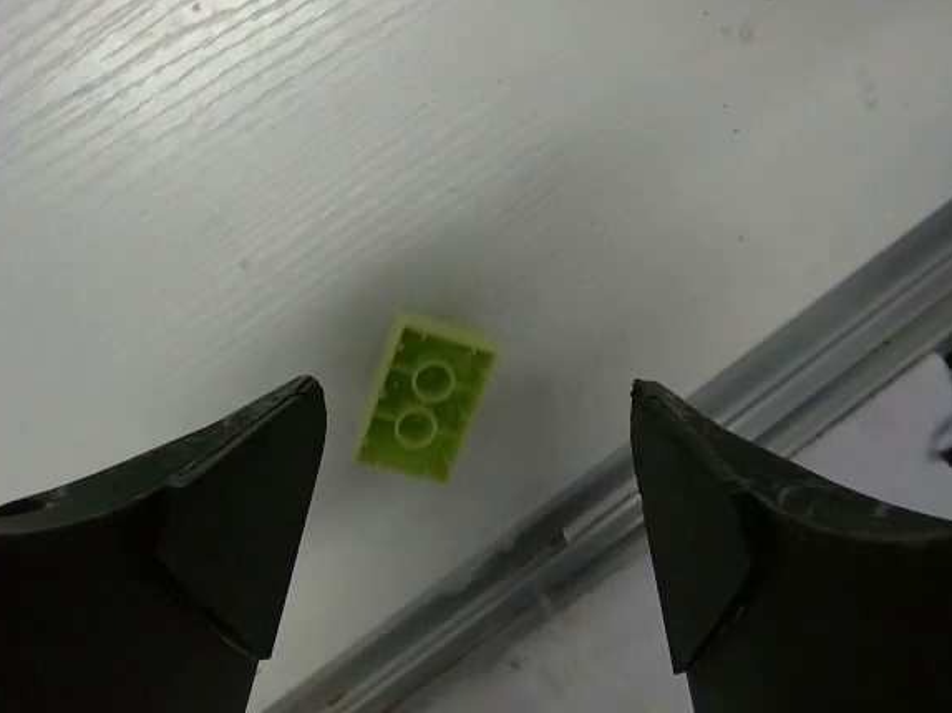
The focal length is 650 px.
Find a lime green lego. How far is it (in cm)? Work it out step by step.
Pixel: (435, 368)
Endpoints: (373, 382), (475, 414)
Size in pixels = √((475 - 373)² + (414 - 382)²) = 107 px
Actual size ≈ 3.3 cm
Depth = focal length · actual size / size in pixels = 650 · 3.3 / 107 = 20.0 cm
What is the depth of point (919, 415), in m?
0.267
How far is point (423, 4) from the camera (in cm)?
18.9
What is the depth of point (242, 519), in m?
0.104
